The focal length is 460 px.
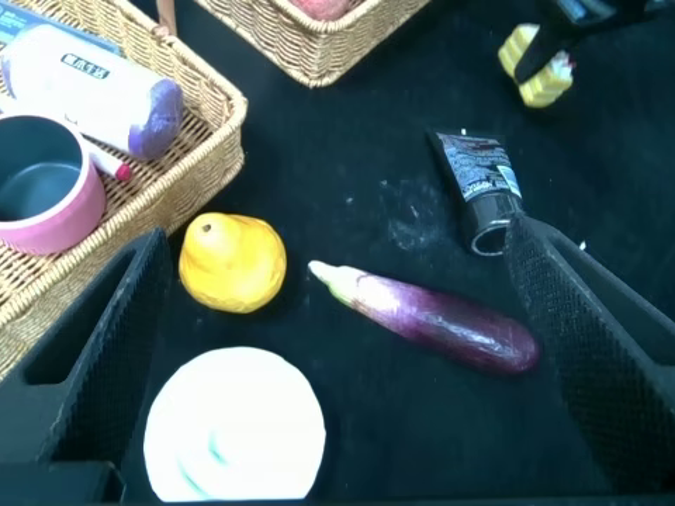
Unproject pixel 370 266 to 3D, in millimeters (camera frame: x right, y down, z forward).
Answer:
(25, 11, 363)

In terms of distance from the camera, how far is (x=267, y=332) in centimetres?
32.7

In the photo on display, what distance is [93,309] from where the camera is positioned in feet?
0.288

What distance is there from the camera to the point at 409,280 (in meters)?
0.365

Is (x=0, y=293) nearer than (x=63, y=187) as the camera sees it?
Yes

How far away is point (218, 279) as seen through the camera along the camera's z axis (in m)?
0.278

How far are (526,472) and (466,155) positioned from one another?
24.8 cm

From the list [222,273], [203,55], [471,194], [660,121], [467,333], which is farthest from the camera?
[660,121]

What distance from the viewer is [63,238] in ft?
0.961

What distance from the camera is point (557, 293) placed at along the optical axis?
0.339ft

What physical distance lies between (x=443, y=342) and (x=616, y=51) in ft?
1.367

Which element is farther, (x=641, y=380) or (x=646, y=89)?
(x=646, y=89)

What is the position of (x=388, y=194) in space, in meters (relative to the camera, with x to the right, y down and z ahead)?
(0.043, -0.050, 0.394)

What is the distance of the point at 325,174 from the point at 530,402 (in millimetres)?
237

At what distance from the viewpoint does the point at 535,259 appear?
0.112 meters

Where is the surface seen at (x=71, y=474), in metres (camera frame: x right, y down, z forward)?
(-0.036, 0.030, 0.058)

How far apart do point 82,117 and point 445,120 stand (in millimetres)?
313

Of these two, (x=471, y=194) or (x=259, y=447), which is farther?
(x=471, y=194)

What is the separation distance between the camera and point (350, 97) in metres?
0.428

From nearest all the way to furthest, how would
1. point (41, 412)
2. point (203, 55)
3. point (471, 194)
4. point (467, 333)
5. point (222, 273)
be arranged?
point (41, 412) → point (222, 273) → point (467, 333) → point (471, 194) → point (203, 55)

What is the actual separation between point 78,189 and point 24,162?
87 mm

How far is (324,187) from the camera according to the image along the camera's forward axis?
38.4 cm

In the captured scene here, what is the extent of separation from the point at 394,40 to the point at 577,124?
20.0 centimetres
